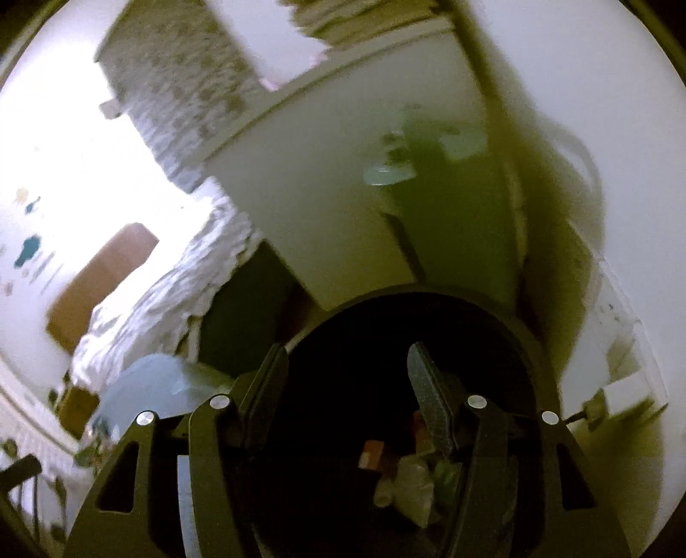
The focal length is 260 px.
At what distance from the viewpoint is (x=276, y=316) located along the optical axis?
95.0 centimetres

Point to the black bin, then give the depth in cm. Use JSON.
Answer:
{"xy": [506, 326], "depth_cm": 17.2}

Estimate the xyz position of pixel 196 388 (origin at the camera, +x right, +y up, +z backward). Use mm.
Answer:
(-156, -107, -233)

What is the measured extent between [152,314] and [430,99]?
35.47 inches

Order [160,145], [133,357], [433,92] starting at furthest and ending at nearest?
[160,145] → [133,357] → [433,92]

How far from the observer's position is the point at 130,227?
2101 mm

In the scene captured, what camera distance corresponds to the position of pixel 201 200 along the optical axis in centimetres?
197.2

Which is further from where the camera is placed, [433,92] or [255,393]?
[433,92]

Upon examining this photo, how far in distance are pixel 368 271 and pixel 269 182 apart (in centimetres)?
30.8

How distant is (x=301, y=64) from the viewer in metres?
1.157

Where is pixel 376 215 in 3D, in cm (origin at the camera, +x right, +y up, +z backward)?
(6.1, 14.4, -52.6)

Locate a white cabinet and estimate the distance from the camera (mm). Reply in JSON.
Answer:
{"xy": [326, 180], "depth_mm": 492}

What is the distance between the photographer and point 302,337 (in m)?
0.281

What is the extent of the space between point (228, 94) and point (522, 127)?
181.3 cm

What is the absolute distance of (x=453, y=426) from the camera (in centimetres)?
6.6

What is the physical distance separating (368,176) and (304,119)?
0.686ft

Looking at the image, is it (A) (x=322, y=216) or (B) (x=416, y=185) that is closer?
(B) (x=416, y=185)

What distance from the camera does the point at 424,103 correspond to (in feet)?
1.170

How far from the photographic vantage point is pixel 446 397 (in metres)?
0.077
